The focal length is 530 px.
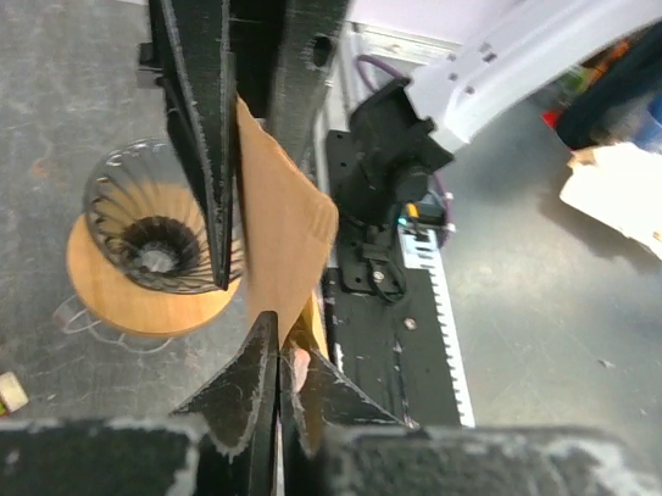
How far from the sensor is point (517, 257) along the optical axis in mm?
612

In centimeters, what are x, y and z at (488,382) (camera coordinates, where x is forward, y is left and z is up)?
(51.7, -15.0, -12.9)

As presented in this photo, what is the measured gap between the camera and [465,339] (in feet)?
1.745

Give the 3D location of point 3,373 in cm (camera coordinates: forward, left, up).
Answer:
(37.2, 24.5, -9.4)

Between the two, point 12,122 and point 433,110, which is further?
point 12,122

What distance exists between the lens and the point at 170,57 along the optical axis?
0.173 m

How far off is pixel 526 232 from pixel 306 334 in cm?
56.7

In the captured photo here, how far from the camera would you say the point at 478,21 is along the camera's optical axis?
75.3 cm

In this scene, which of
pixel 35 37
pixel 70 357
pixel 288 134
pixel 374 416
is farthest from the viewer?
pixel 35 37

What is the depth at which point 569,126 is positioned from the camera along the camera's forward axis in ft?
2.443

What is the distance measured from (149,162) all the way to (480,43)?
265 millimetres

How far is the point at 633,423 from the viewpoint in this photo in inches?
21.75

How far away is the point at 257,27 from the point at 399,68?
56.3cm

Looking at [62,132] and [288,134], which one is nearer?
[288,134]

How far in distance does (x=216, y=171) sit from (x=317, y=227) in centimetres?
5.4

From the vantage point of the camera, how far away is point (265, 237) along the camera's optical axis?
5.96 inches

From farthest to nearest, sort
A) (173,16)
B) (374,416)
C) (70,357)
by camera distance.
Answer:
(70,357) > (173,16) > (374,416)

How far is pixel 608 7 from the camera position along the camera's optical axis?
36.8 cm

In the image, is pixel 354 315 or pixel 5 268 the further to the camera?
pixel 354 315

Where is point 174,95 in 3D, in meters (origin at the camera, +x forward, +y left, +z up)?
(0.184, 0.056, 0.054)

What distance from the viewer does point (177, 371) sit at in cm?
42.0

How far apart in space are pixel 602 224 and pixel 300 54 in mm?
633

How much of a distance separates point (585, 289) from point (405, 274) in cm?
23.1
